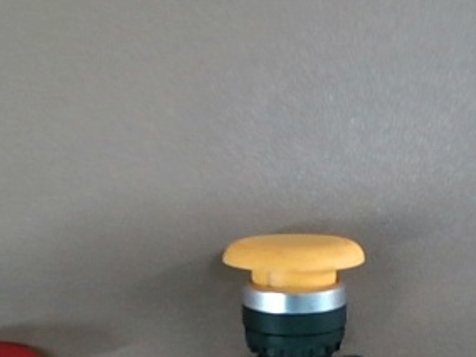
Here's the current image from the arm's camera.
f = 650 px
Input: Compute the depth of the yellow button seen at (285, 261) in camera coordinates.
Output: 18.3 centimeters
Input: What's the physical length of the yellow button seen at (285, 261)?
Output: 3.9 centimeters
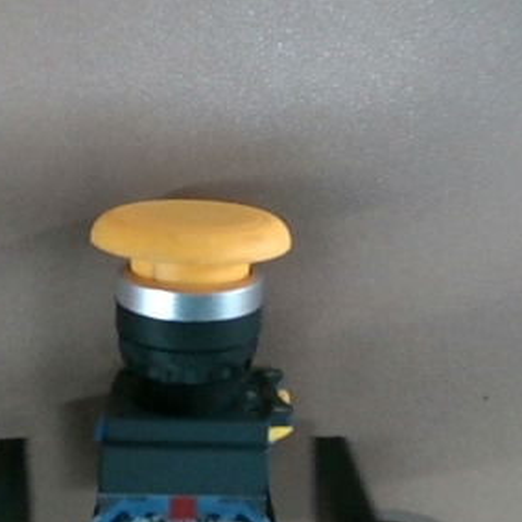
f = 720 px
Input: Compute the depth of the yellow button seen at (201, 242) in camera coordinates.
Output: 14.3 centimeters
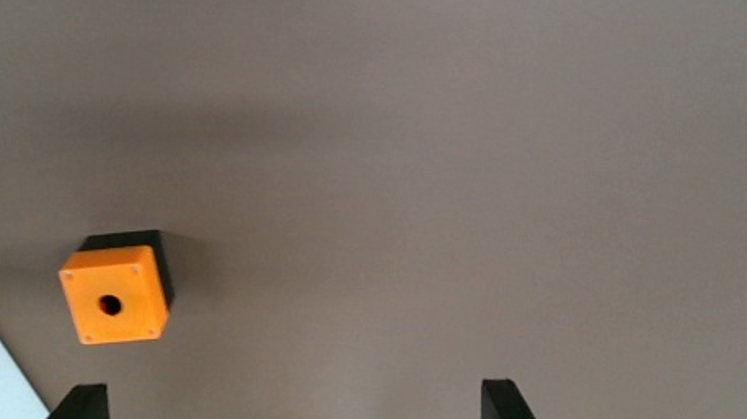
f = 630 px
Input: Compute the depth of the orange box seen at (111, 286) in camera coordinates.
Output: 54.6 centimeters
